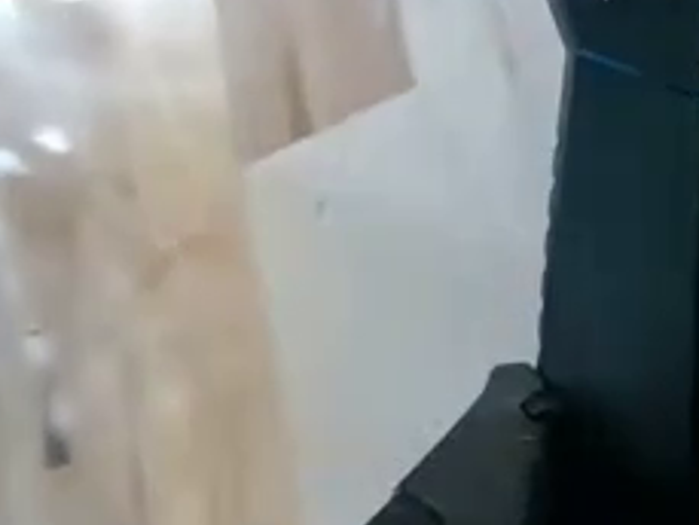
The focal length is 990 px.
I'm wondering how far the spot at pixel (x=602, y=370) is from the spot at pixel (x=364, y=383). Answer in cm. Reply in plain English. -> Close to 8 centimeters.
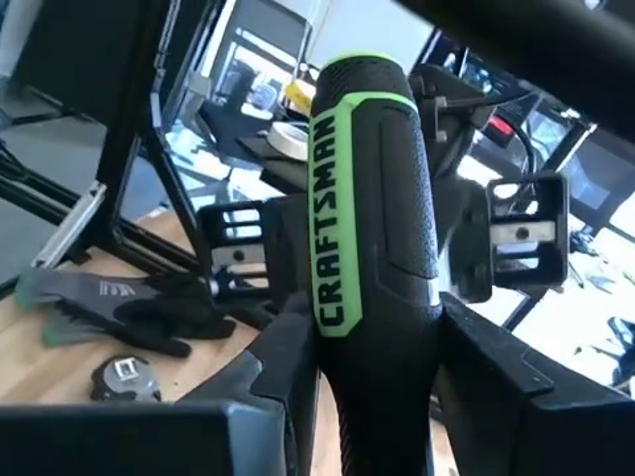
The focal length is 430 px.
I'm wondering how far the spot at pixel (x=548, y=332) is from the spot at pixel (x=520, y=320). Answer in cm. Reply in plain English. -> Close to 26 centimeters.
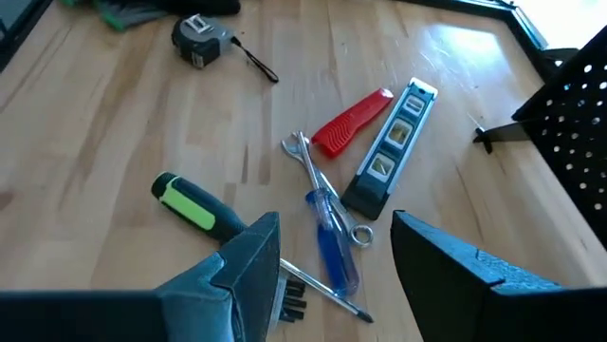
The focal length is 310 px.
I'm wondering how far the spot at pixel (x=287, y=226) is from the spot at pixel (x=88, y=215). Answer in cm. Reply in plain English. -> Close to 17 centimeters.
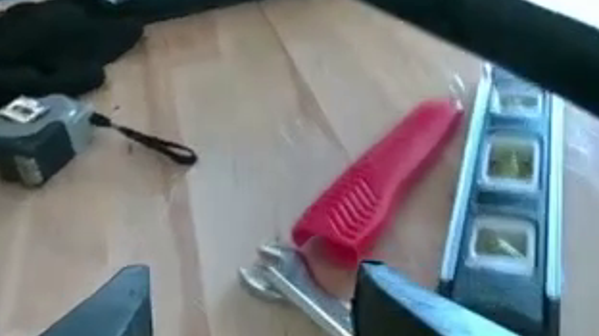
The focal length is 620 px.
I'm wondering how far the spot at pixel (x=523, y=221) is from the spot at pixel (x=119, y=121). Answer in cm. Reply in plain English. -> Close to 25 centimeters.
